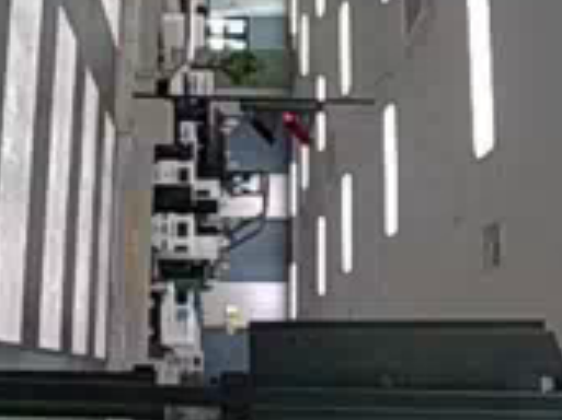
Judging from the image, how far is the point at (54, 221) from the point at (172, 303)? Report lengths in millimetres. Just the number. 2469
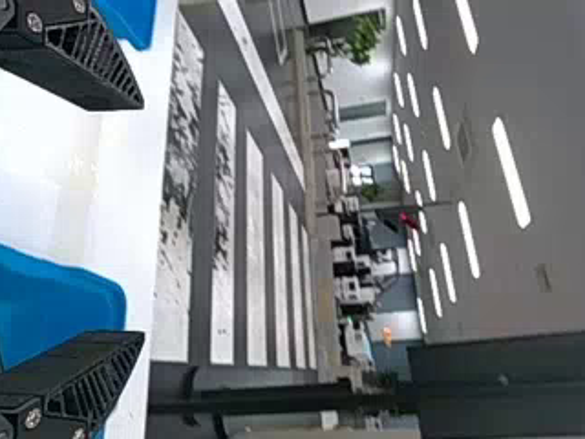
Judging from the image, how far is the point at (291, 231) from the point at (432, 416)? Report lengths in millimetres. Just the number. 3943
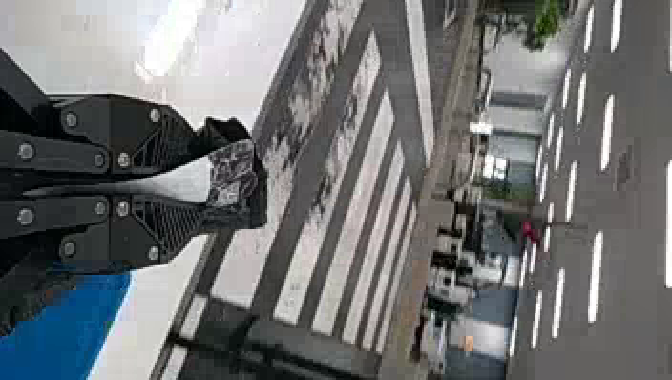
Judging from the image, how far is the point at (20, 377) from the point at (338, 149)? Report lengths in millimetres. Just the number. 2792
